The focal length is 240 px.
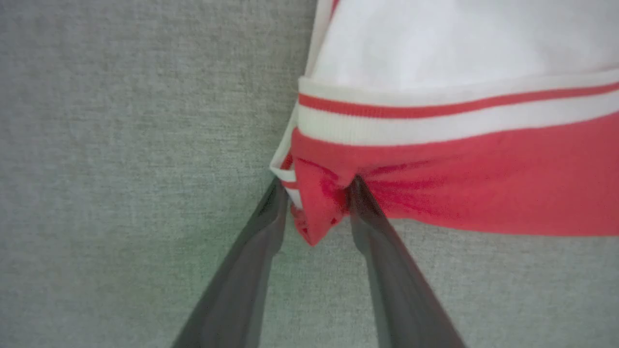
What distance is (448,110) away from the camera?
3.10 inches

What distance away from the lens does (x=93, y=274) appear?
0.325 feet

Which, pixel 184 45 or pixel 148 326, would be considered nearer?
pixel 184 45

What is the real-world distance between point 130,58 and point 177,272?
3.33 inches

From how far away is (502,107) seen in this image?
82mm

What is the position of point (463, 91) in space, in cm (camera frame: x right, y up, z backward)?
(5.3, 2.5, -7.9)

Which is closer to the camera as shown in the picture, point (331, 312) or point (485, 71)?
point (485, 71)

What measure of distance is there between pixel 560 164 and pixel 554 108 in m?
0.024

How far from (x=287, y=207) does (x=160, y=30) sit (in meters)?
0.074

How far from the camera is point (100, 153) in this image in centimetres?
8.5

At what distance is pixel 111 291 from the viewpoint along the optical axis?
102 mm

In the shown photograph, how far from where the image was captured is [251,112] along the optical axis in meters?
0.081

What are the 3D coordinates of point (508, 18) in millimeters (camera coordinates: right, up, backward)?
(70, 51, -79)

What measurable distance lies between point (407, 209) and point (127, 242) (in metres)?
0.116

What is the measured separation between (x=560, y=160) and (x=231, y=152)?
0.128m

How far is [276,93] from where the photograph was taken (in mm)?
80

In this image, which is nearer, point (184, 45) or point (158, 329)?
point (184, 45)

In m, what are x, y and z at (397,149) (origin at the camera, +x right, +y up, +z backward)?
(0.031, 0.005, -0.080)

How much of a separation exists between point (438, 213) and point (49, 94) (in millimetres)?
154

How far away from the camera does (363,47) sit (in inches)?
3.01

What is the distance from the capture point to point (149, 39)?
0.248 ft
